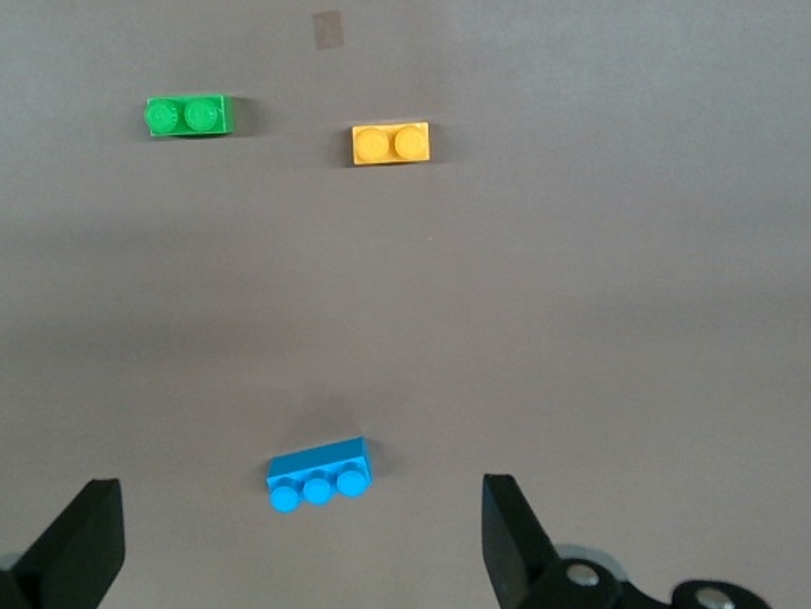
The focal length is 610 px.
The yellow block relative to the end effector axis, up/down, as seen from the wrist camera (inches)? Tell me briefly. Answer: Moving 5.0 inches up aligns it.
Quick check: fingertips to the yellow block, along the approach axis, how far (inches)? Tell me briefly. Answer: 13.5 inches along the approach axis.
From the wrist camera, does the yellow block show up left or right of the gripper? Tell me briefly. Answer: Right, as far as I can tell.
